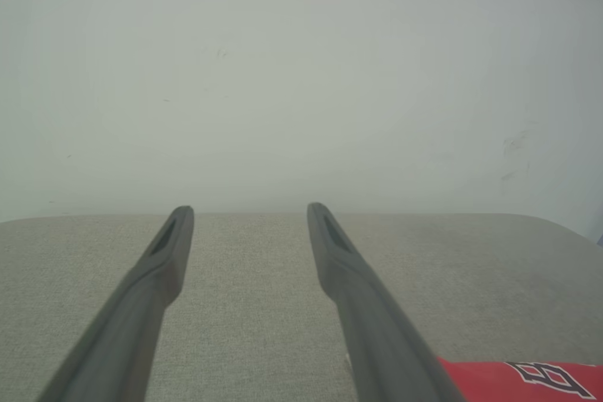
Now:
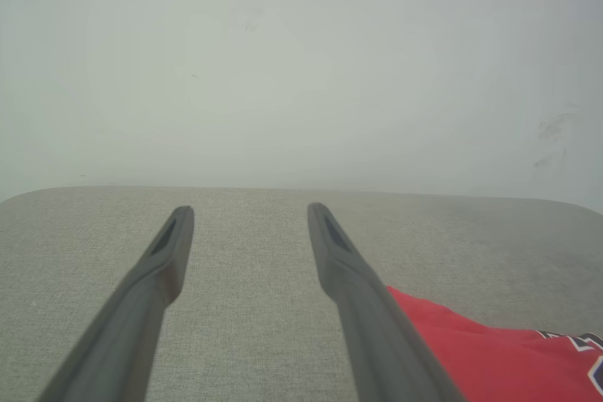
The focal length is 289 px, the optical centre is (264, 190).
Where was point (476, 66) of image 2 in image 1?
[442, 88]
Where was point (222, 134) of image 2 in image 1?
[196, 157]
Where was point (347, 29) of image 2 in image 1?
[317, 54]
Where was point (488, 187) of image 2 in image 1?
[459, 201]
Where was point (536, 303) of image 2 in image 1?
[504, 330]
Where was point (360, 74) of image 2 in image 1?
[332, 97]
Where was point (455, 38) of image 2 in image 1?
[421, 62]
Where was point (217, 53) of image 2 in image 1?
[189, 78]
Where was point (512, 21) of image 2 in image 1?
[475, 45]
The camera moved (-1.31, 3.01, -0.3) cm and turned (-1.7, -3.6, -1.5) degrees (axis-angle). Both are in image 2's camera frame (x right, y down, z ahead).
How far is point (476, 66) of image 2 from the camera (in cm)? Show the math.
Same point in image 1: (442, 88)
Lens distortion: too large to triangulate
Depth ≈ 59.7 cm
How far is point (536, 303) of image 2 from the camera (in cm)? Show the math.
Same point in image 1: (504, 330)
Lens distortion: too large to triangulate
Depth ≈ 29.1 cm
